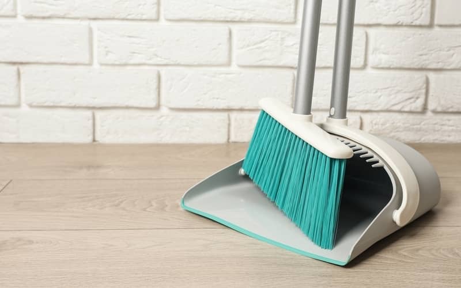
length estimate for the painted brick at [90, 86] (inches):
9.2
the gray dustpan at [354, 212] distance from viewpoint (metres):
0.988
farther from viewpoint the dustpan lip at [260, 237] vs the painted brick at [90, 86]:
painted brick
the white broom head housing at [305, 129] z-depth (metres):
0.946
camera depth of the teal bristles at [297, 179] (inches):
37.3
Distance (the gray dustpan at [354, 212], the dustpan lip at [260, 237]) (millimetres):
137
